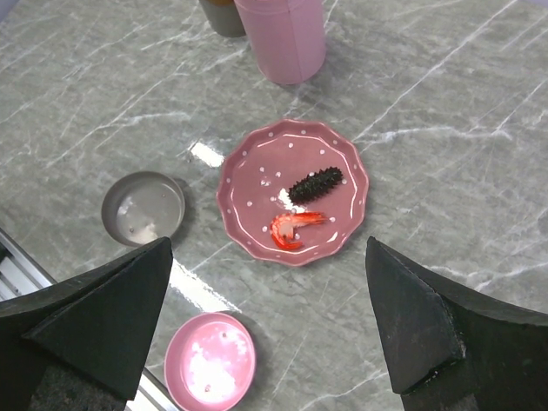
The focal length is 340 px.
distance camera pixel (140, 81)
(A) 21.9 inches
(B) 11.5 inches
A
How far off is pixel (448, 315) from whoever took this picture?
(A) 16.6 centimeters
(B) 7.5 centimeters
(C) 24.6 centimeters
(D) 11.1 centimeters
B
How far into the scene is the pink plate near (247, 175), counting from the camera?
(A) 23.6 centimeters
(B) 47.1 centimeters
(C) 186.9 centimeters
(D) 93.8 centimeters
B
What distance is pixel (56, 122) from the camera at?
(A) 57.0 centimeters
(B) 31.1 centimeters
A
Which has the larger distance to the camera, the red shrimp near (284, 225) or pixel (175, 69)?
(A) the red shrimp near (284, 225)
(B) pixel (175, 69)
B
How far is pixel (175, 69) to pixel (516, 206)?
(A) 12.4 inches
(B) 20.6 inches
B
